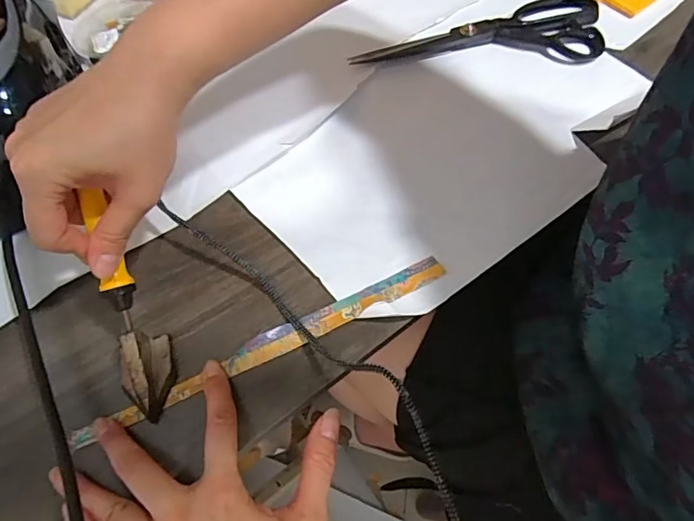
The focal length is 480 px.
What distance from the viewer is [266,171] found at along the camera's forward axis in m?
0.393

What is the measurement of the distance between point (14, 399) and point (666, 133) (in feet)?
1.356

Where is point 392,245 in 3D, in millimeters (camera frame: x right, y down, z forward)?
(35, -11, 363)

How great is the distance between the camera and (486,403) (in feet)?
1.308

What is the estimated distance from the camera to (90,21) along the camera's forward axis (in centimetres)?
48.5

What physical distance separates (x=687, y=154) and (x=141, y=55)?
26.9 cm

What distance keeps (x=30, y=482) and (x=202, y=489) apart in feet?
0.419

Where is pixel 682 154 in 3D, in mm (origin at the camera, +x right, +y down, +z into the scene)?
(153, -48, 218)

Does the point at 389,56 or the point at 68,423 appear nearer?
the point at 68,423

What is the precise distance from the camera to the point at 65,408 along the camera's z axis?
1.045 feet

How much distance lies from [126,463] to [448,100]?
372 mm

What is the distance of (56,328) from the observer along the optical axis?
0.343m

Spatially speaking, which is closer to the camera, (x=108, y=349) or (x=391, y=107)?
(x=108, y=349)

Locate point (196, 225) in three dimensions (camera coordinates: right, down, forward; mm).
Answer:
(-118, -28, 377)

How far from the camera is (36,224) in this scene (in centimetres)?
26.6

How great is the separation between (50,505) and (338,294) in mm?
223

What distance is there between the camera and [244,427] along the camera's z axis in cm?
31.1

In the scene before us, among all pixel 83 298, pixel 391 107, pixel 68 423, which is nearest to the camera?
pixel 68 423

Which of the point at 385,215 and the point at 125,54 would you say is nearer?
the point at 125,54

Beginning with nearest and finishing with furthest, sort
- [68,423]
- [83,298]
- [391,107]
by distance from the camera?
[68,423], [83,298], [391,107]

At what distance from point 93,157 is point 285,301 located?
0.508 ft

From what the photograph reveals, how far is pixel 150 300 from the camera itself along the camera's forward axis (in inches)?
13.91

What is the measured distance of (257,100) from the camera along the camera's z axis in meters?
0.427
